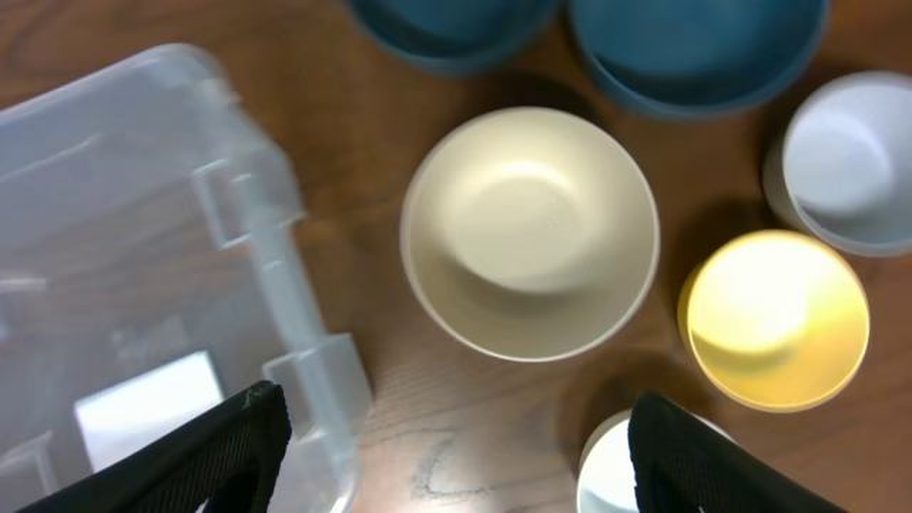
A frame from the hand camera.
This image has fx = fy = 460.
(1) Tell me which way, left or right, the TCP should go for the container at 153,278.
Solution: left
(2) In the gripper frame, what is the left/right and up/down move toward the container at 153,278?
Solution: left: 251 mm, then down: 106 mm
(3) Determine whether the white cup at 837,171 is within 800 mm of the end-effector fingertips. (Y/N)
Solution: Y
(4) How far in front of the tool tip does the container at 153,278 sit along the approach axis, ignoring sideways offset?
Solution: 266 mm
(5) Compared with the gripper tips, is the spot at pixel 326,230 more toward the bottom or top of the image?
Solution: top
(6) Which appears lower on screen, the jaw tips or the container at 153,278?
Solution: the jaw tips
